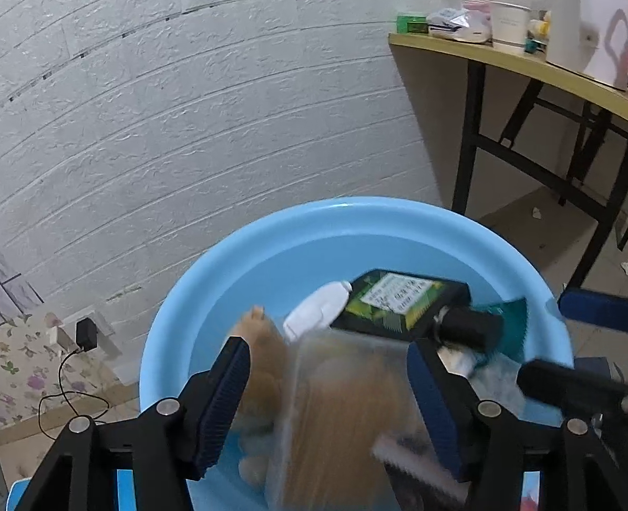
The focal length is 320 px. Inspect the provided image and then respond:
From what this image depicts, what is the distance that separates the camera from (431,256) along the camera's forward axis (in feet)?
0.772

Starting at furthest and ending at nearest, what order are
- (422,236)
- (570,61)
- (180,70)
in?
1. (180,70)
2. (570,61)
3. (422,236)

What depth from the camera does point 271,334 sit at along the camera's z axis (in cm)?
14.6

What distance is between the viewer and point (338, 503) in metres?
0.102

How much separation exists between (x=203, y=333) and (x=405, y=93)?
0.662 m

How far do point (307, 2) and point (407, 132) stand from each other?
0.386 m

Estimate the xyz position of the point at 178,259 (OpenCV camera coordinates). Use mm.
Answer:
(-284, 8, 638)

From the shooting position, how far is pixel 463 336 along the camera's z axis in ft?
0.505

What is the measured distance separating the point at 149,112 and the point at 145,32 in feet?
0.459

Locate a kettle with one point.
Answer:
(592, 11)

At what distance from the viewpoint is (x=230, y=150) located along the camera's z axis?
56.0cm

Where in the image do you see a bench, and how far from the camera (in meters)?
(561,70), 0.272 meters

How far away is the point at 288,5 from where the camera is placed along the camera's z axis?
1.424 ft

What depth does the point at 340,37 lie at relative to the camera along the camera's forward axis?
1.669 ft

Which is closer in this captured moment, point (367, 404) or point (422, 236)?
point (367, 404)

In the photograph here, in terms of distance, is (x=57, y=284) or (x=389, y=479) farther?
(x=57, y=284)

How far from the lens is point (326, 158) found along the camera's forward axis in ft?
2.167

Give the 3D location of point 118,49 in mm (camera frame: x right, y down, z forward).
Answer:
(-310, -322, 359)

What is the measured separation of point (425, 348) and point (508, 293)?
0.125 meters
